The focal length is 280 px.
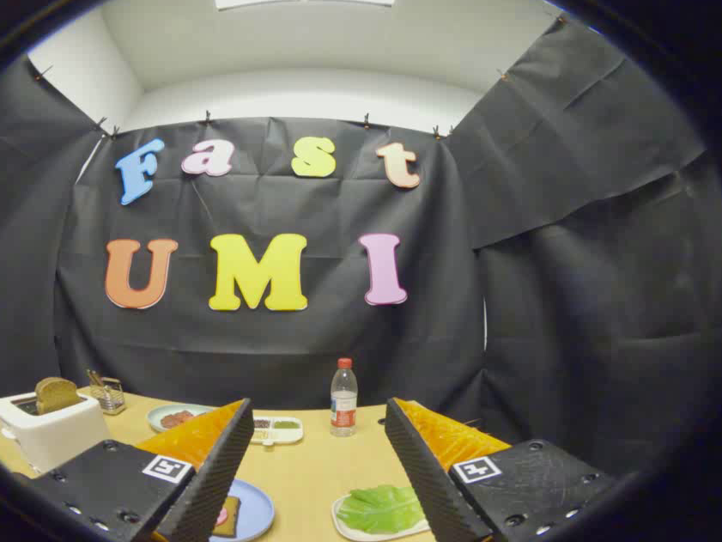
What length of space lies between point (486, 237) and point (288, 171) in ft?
2.923

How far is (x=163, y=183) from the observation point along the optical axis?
902 mm

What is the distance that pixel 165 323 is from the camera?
78.7 cm

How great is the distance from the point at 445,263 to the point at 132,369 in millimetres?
1328

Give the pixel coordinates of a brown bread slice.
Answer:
(55, 392)

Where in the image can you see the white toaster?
[48,433]

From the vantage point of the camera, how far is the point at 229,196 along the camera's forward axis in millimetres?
981

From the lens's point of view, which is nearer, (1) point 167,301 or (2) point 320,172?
(1) point 167,301

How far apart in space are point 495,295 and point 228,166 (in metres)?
1.263

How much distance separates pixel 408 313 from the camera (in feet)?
3.516

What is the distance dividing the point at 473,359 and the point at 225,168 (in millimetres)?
1383

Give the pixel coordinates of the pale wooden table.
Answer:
[310,489]

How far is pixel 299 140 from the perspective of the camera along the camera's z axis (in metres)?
1.132

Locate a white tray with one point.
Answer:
[350,532]

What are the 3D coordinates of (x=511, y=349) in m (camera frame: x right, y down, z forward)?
(0.567, 0.322, 0.878)

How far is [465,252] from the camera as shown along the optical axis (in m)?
1.129

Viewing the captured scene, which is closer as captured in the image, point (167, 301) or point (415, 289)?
point (167, 301)

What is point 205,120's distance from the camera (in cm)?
101.4

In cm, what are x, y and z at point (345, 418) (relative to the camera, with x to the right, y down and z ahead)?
(-2.7, 39.3, 55.7)

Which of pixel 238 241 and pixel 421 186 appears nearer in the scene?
pixel 238 241

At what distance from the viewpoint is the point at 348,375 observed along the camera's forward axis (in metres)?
0.596
